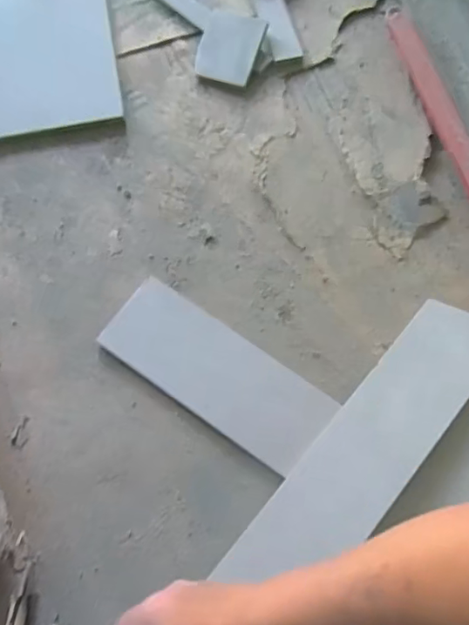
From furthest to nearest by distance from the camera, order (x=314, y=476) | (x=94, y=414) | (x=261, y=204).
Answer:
(x=261, y=204) > (x=94, y=414) > (x=314, y=476)

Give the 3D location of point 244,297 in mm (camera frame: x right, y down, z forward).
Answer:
(13, -17, 652)

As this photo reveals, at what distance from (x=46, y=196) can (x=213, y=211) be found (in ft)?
0.719

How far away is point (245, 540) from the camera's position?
1.768 feet

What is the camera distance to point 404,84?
0.726 m

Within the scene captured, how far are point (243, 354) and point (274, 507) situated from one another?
6.82 inches

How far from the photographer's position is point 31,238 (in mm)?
713

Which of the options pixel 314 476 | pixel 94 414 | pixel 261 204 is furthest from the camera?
pixel 261 204

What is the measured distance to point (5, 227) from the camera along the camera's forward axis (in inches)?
28.31

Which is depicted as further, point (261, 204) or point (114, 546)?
point (261, 204)

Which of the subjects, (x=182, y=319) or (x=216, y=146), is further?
(x=216, y=146)

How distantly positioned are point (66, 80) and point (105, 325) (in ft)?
1.201

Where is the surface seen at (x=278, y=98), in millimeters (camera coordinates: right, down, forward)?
(60, -283, 741)

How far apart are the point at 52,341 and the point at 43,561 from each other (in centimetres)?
23.9

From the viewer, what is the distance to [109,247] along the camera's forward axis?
2.282 feet

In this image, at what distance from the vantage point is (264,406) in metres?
0.595

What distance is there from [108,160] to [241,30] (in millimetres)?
254

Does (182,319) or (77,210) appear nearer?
(182,319)

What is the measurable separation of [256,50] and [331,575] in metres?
0.672

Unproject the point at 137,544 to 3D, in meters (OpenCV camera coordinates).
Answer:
(-0.101, 0.245, 0.568)

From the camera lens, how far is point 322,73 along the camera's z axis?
2.467 feet

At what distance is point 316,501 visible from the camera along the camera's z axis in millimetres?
548

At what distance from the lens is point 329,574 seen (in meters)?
0.323
